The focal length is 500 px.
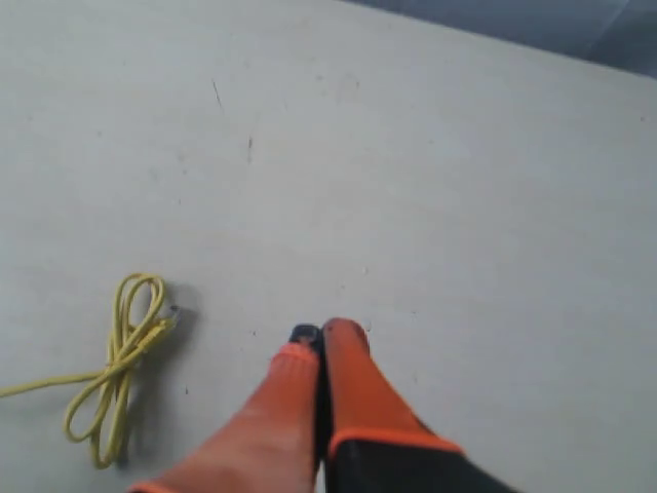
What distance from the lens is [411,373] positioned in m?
0.393

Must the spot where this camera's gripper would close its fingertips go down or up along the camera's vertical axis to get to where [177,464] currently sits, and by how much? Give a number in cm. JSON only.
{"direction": "down", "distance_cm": 13.1}

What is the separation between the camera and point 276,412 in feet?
0.258

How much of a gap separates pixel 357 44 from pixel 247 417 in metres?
0.480

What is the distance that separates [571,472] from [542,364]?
80 millimetres

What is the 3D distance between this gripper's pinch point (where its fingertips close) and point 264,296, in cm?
28.5

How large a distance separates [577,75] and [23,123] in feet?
1.741

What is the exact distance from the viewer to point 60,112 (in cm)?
43.3

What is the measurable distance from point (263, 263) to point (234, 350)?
0.072 meters

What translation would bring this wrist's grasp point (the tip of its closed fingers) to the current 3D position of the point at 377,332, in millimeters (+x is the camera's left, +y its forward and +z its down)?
(-40, 282, 53)

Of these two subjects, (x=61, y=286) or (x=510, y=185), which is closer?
(x=61, y=286)

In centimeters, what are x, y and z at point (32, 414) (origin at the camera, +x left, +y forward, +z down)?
(20.0, 34.6, 12.8)

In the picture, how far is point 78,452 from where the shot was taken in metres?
0.342

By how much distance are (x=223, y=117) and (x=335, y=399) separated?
1.304ft

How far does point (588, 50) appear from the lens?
0.605 m

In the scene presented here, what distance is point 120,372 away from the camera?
1.123 ft

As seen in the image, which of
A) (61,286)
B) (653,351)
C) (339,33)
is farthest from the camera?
(339,33)

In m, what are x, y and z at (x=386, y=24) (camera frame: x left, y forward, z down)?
(-0.061, 0.523, -0.207)

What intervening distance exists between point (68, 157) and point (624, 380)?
49.0 cm

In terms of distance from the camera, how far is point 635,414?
1.335 ft

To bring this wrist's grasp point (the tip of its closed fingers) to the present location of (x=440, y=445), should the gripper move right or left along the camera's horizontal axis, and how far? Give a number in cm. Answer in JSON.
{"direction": "right", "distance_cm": 1.7}

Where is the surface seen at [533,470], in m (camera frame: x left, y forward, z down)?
(-0.153, 0.379, 0.182)

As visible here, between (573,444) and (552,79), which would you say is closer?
(573,444)

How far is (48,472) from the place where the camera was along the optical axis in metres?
0.334

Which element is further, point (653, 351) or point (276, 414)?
point (653, 351)

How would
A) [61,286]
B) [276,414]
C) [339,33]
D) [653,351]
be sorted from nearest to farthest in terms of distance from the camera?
[276,414]
[61,286]
[653,351]
[339,33]

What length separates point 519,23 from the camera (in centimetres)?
59.1
